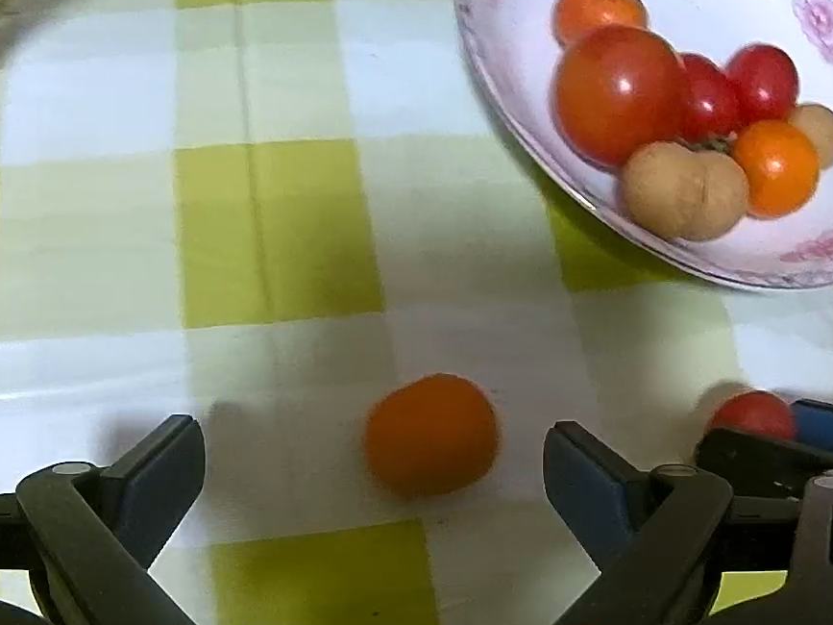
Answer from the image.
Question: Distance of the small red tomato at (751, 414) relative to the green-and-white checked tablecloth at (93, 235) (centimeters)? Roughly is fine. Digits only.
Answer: 19

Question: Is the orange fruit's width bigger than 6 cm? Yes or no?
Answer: No

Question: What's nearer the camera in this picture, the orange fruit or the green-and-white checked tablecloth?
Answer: orange fruit

